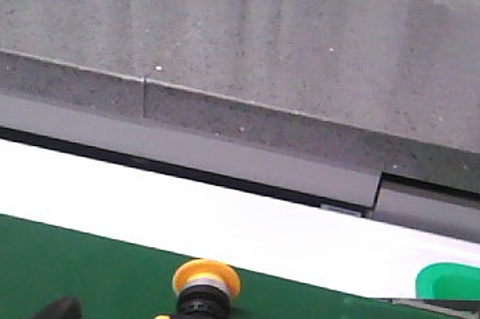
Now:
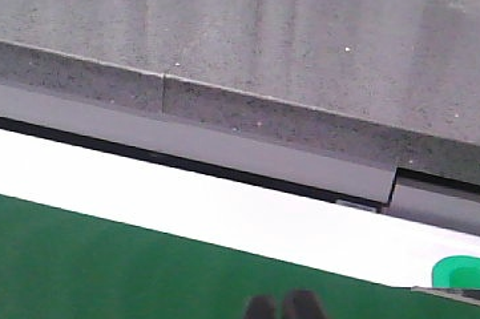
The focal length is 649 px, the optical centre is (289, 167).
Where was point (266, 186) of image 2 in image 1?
[249, 191]
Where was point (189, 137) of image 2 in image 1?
[171, 142]
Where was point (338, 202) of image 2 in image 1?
[322, 207]
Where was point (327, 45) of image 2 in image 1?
[311, 46]
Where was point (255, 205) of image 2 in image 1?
[239, 211]
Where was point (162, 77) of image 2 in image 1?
[143, 82]
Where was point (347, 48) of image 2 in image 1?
[331, 48]
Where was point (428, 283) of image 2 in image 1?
[412, 292]
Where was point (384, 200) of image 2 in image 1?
[369, 204]
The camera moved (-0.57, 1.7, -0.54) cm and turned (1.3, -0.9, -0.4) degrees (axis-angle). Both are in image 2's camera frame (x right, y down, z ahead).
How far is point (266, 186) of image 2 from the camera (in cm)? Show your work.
Match in image 1: (249, 191)
Lens distortion: small
Without the rotation = (249, 191) rotated by (-1.3, 0.9, 0.4) degrees = (259, 205)
Parallax in y = 205 − 186 = 19 px
Pixels from centre = 205 − 167 = 38 px
Depth = (focal length × move down − pixels from centre × move ahead) / parallax = (649 × 1.7 − 38 × (-0.54)) / 19 = (1103.3 − (-20.52)) / 19 = 1123.82 / 19 = 59.1 cm
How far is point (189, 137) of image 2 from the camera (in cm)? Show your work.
Match in image 1: (171, 142)
Lens distortion: small
Without the rotation = (171, 142) rotated by (-1.3, 0.9, 0.4) degrees = (182, 156)
Parallax in y = 156 − 137 = 19 px
Pixels from centre = 156 − 167 = -11 px
Depth = (focal length × move down − pixels from centre × move ahead) / parallax = (649 × 1.7 − (-11) × (-0.54)) / 19 = (1103.3 − 5.94) / 19 = 1097.36 / 19 = 57.8 cm
